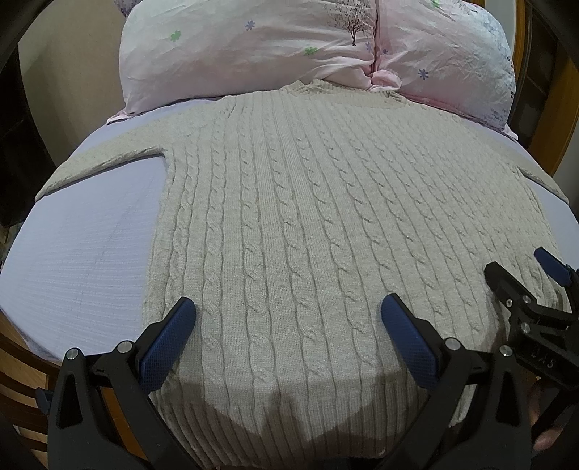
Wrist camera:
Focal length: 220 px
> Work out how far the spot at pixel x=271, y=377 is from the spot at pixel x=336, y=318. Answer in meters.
0.042
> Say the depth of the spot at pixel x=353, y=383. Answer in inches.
3.2
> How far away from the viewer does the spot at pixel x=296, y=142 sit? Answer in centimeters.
18.8
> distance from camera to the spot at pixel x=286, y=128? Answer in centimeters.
20.4
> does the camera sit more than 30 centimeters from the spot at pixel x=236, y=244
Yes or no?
No
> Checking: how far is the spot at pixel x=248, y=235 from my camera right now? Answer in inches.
5.1
